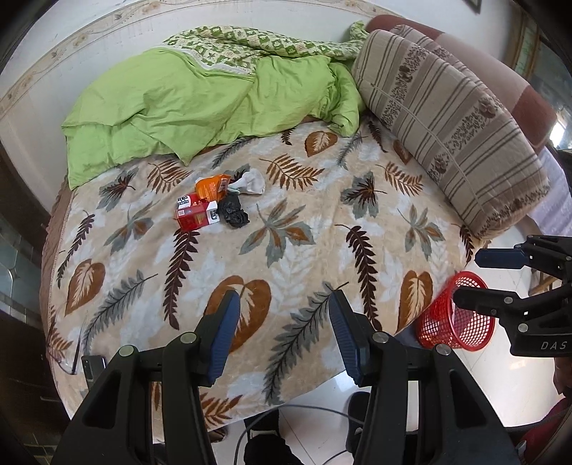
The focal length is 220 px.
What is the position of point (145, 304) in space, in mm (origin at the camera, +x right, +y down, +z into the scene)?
(-266, 127, 345)

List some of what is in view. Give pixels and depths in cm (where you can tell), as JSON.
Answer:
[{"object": "red mesh basket", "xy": [454, 322]}, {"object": "red carton", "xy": [197, 216], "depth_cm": 42.6}, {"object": "leaf-patterned bedspread", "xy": [286, 250], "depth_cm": 44.0}, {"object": "green quilt", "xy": [215, 100], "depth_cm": 52.7}, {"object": "cable", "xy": [304, 406]}, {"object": "orange wrapper", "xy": [211, 188], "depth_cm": 42.6}]

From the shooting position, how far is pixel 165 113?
18.45 inches

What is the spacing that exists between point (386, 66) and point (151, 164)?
81.5 cm

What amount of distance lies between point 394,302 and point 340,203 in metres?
0.26

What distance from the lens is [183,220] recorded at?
0.42 metres

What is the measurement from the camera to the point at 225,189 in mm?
462

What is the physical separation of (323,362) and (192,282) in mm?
279

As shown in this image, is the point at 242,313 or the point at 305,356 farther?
the point at 242,313

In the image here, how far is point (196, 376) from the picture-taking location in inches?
2.56

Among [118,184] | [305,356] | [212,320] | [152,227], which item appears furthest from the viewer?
[118,184]

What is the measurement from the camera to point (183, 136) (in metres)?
0.52

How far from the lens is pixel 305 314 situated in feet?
1.20

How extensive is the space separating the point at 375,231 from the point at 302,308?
249 millimetres

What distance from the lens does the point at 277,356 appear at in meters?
0.32

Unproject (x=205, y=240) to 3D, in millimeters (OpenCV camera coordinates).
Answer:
(-165, 5, 437)

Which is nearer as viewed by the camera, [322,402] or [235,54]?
[235,54]

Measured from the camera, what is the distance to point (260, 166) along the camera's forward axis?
57.5 cm
